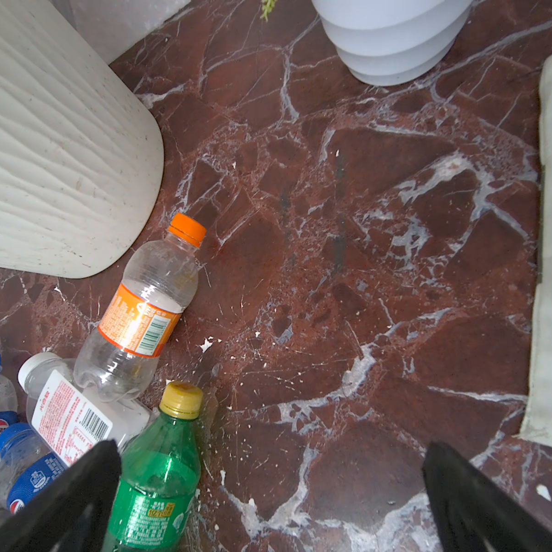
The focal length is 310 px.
> If you stood behind the camera looking the way it points, which hand would be on the side of the green bottle at [160, 458]: left or right?
left
> Would lifting the yellow cap at [182, 397] straight up in the picture leave it on the left side of the image?
yes
> Within the frame, could more equal-width items be lined up side by side to the left of the green bottle at [160, 458] than to its right?
no
